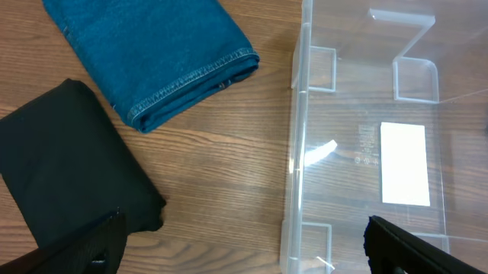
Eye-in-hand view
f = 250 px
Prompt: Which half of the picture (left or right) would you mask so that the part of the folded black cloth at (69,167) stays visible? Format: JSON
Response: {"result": "right"}

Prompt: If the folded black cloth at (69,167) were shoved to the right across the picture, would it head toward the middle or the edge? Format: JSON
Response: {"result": "the middle"}

